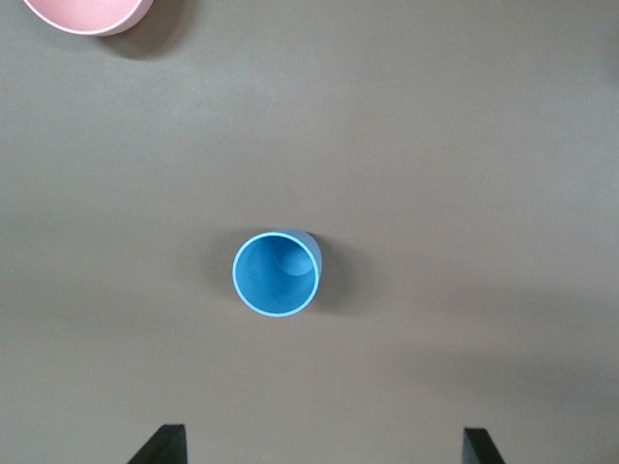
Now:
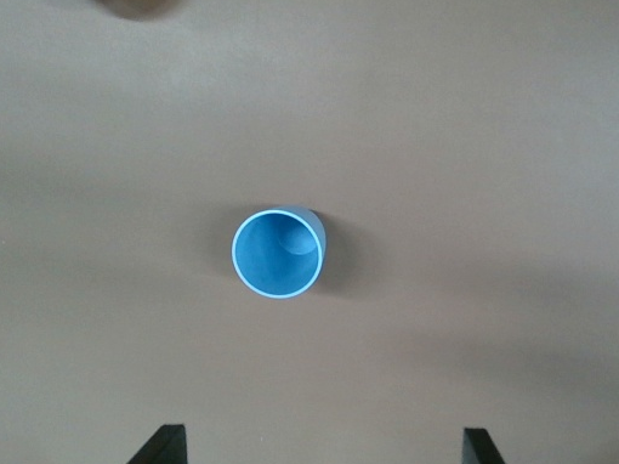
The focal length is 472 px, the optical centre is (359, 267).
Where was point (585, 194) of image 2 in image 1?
[568, 210]
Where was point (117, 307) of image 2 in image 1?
[121, 331]
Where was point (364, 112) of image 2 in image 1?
[355, 138]
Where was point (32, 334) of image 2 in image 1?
[38, 360]
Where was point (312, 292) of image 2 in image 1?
[310, 310]
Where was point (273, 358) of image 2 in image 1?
[274, 377]
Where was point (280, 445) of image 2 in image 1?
[283, 463]
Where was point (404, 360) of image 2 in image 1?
[401, 375]
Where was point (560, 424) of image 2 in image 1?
[555, 434]
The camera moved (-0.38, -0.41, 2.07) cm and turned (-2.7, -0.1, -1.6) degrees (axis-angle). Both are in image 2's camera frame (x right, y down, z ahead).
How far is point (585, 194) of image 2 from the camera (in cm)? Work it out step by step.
In image 1: (568, 210)
Lens distortion: small
Without the rotation = (568, 210) rotated by (2.7, 0.1, 1.6) degrees = (572, 193)
Shift in x = 572 − 585 = -13 px
Pixels from centre = 572 − 359 = 213 px
Depth = (focal length × move right − pixels from centre × move ahead) / shift = (472 × (-0.38) − 213 × 2.07) / (-13) = (-179.36 − 440.91) / (-13) = -620.27 / (-13) = 47.7 cm
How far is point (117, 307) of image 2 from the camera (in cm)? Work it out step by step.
In image 1: (121, 331)
Lens distortion: small
Without the rotation = (121, 331) rotated by (2.7, 0.1, 1.6) degrees = (122, 302)
Shift in x = 122 − 117 = 5 px, too small to triangulate
Estimated depth ≈ 54.3 cm
